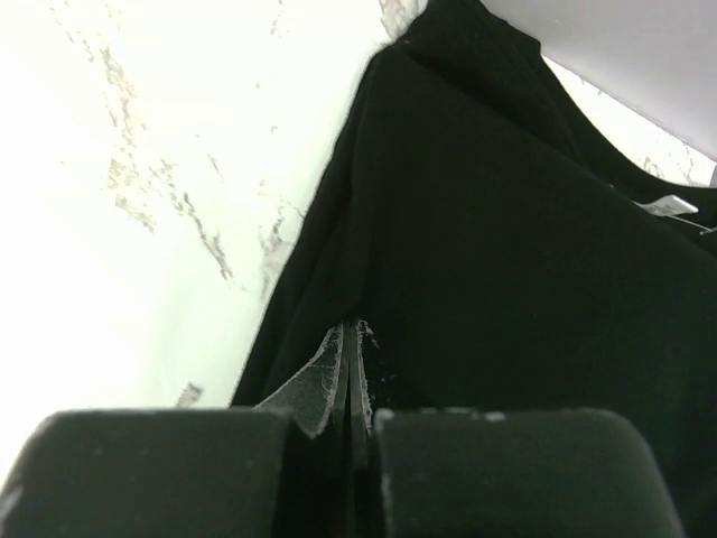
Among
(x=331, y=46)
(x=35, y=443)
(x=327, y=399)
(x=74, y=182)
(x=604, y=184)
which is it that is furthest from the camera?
(x=604, y=184)

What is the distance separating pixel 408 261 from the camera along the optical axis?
6.48 inches

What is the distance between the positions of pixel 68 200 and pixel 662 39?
8.84 inches

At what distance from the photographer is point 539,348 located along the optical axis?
6.91 inches

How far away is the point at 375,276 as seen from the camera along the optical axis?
0.161m

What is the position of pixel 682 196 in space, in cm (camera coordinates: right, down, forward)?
(15.8, -3.5, 20.9)

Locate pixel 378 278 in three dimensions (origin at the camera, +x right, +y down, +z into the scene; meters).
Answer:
(0.008, 0.003, 0.161)

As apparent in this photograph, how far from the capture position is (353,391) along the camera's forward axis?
0.089 metres

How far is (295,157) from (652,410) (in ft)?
0.605

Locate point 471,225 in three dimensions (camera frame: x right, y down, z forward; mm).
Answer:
(45, -17, 172)

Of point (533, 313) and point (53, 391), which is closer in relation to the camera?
point (53, 391)

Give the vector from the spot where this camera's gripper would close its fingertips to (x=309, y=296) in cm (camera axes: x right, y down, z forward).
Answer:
(-1.4, -1.2, 0.0)

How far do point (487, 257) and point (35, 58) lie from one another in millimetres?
165

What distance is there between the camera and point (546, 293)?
6.99 inches

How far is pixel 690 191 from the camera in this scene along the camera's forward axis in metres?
0.211

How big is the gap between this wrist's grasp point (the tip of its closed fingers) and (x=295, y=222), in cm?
4.5

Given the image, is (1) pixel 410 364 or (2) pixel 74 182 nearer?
(2) pixel 74 182

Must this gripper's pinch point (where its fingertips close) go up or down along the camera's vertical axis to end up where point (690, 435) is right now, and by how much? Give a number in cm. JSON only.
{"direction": "down", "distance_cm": 5.3}

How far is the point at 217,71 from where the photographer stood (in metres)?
0.148

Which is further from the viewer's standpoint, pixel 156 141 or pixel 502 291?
pixel 502 291

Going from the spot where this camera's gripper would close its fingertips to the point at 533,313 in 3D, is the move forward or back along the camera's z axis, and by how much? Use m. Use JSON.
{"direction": "forward", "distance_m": 0.027}

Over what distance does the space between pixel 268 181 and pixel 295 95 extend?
0.033 m

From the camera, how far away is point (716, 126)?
0.690 feet

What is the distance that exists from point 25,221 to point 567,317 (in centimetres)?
19.6

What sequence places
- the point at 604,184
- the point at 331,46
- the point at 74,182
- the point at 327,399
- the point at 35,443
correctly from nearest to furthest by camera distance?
the point at 35,443, the point at 327,399, the point at 74,182, the point at 331,46, the point at 604,184

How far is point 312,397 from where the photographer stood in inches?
3.32

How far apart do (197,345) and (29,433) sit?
0.055 m
